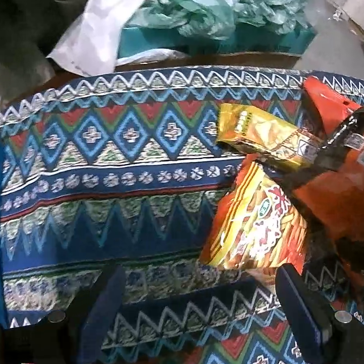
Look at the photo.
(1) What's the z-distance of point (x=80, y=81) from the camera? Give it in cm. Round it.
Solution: Its depth is about 22 centimetres.
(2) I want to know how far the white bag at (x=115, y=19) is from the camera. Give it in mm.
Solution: Looks like 286 millimetres.
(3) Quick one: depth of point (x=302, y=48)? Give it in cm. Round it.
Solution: About 39 centimetres.
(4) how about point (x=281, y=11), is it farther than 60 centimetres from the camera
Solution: no
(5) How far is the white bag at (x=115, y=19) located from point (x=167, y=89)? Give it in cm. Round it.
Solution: Estimated: 17 centimetres.
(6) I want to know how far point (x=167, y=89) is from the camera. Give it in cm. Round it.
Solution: 22 centimetres from the camera.
